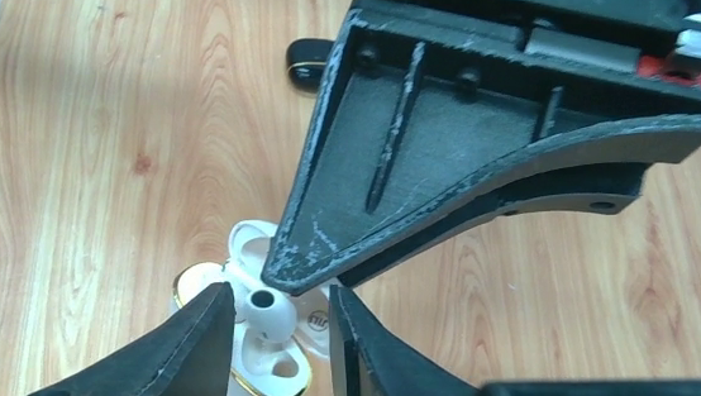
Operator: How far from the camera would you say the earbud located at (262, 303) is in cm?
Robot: ~15.9 cm.
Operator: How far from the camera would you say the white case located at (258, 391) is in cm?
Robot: ~15.0 cm.
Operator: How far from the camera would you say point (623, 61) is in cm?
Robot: ~15.3 cm.
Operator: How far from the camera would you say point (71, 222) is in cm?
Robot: ~35.3 cm.
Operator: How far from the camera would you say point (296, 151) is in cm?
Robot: ~43.2 cm.
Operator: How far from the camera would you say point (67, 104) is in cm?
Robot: ~38.4 cm.
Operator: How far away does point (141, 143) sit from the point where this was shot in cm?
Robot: ~39.2 cm.
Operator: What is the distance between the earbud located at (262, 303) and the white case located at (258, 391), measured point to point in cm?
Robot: ~2.6 cm.
